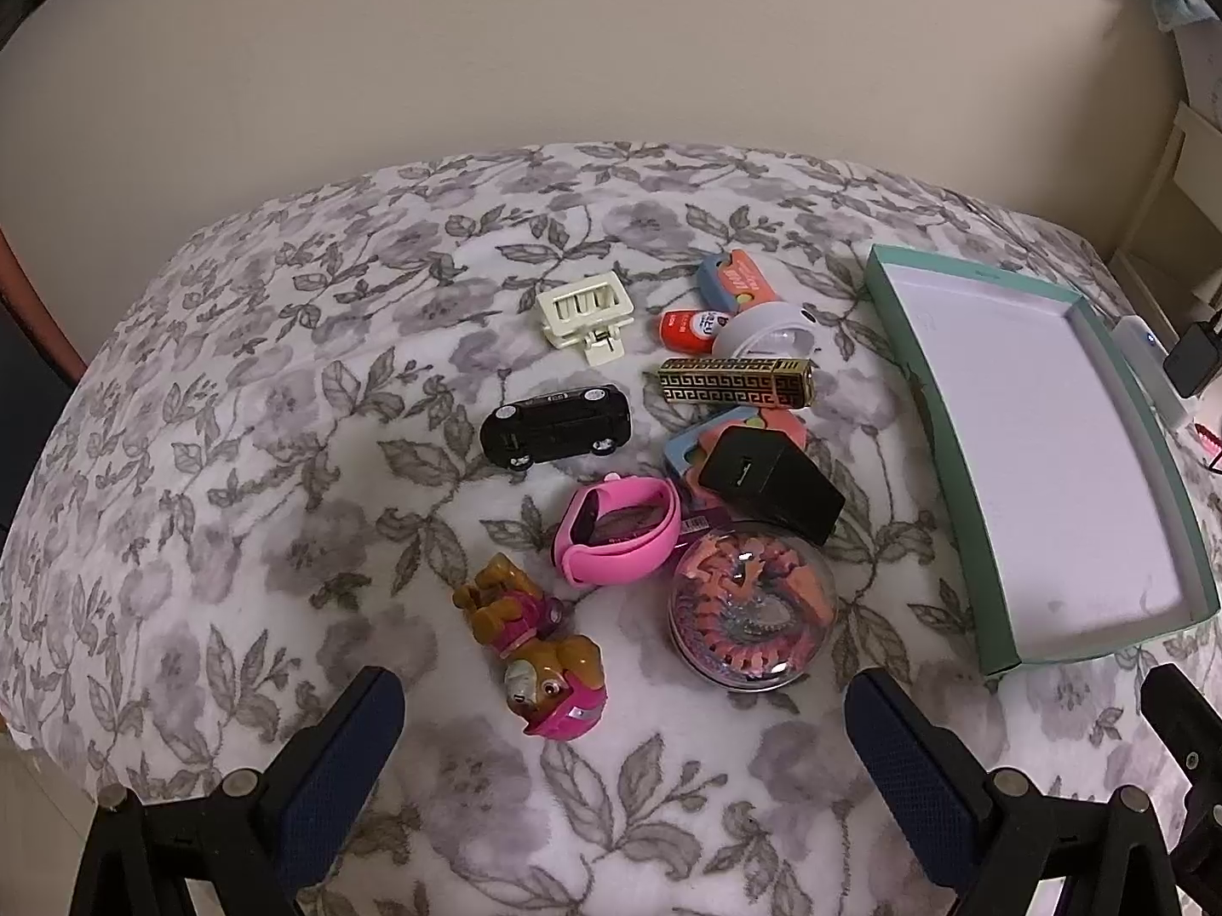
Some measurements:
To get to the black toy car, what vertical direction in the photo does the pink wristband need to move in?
up
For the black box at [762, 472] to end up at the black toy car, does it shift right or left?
left
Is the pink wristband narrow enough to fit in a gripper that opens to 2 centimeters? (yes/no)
no
